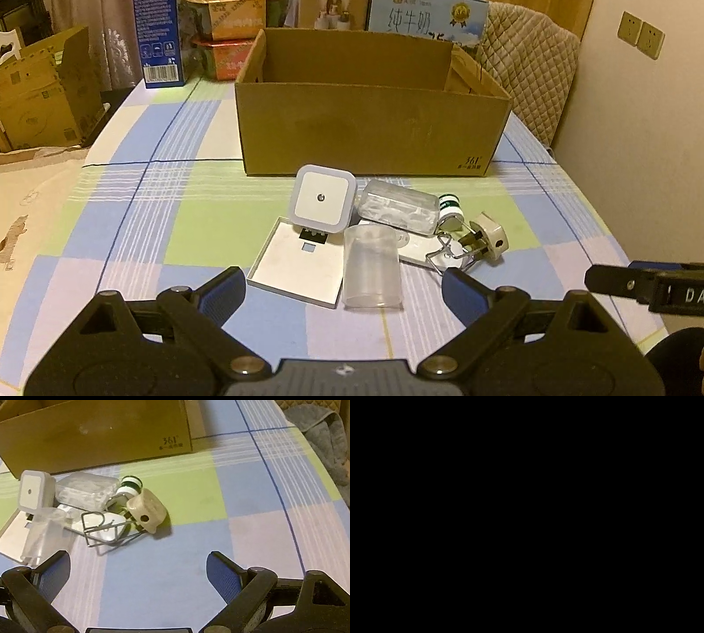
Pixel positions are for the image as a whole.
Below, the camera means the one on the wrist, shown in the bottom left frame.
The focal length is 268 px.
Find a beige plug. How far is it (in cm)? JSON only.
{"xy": [145, 511], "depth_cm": 29.5}
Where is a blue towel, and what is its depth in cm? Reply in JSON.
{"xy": [325, 437], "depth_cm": 65.8}
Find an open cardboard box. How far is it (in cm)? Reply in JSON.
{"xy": [96, 433], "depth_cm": 39.2}
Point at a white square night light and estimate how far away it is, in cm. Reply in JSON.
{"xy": [34, 494], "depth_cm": 37.6}
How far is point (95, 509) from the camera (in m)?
0.35
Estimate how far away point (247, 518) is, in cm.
30.5
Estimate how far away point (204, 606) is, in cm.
24.5
